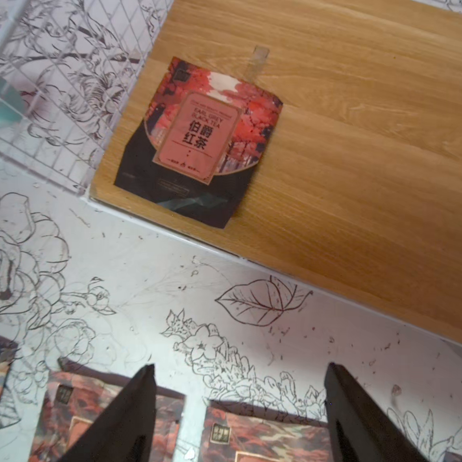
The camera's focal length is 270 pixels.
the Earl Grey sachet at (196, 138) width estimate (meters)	0.08
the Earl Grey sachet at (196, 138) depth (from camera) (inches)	6
